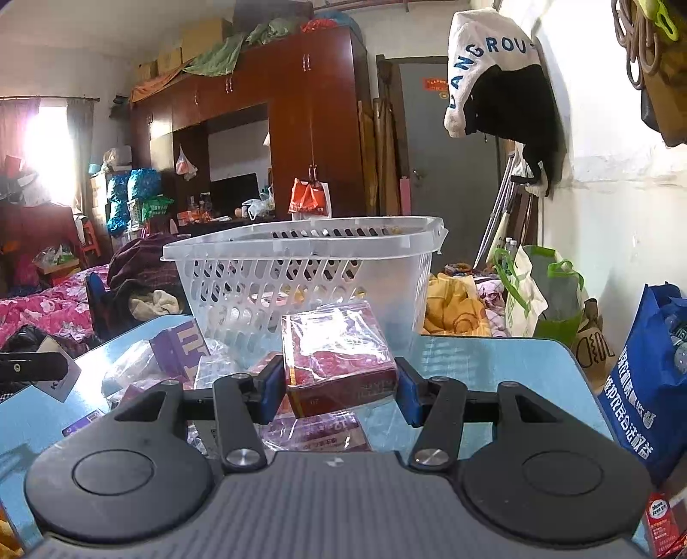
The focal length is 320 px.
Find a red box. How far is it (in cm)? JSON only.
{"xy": [339, 363], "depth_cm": 12.0}
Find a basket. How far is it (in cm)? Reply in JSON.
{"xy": [247, 276], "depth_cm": 27.2}
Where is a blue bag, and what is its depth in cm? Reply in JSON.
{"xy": [144, 181], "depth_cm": 266.5}
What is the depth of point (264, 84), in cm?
229.1
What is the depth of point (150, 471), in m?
0.043
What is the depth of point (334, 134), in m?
2.281
